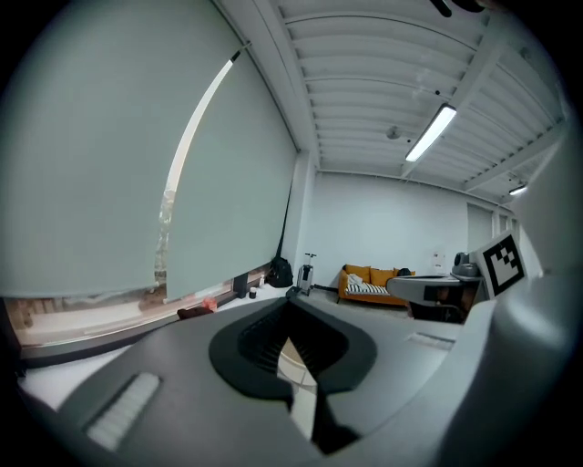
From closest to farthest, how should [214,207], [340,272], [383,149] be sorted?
[214,207] → [383,149] → [340,272]

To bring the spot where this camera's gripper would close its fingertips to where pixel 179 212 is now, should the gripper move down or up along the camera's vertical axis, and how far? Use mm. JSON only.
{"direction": "up", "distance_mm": 140}

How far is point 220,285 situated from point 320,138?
2.722m

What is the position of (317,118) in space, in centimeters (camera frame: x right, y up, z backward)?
(47.3, 173.8, -174.2)

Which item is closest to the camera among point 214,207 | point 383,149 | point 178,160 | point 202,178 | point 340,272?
point 178,160

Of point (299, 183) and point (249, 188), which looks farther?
point (299, 183)

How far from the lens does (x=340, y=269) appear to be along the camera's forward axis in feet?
9.230

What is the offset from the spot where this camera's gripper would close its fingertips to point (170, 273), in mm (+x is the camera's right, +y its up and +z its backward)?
(-571, -154, -423)

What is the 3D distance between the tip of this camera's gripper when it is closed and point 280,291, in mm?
1703

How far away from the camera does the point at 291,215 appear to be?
2.166 meters

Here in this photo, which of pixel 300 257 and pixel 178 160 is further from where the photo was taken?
pixel 300 257

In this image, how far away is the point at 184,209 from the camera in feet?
1.955

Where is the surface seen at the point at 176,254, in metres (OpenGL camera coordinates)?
(-0.548, -0.121, -0.568)

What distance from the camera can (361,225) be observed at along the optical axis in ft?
9.147

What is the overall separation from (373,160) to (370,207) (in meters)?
1.037

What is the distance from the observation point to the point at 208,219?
0.754 meters

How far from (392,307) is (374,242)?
1380mm

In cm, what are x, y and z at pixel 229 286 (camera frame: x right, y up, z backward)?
(-57.9, -56.6, -126.3)

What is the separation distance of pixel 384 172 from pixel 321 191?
154.3 cm

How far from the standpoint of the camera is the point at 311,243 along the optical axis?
9.940 feet

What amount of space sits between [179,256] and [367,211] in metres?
3.254

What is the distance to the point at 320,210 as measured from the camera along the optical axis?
10.036ft

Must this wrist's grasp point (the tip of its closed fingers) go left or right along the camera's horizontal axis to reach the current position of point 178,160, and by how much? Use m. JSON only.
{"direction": "left", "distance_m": 0.527}

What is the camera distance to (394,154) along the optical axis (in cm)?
205.5

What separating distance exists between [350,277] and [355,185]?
2.040m

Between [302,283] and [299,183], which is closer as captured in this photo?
[299,183]

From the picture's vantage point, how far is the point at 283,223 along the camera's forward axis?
2.139 meters
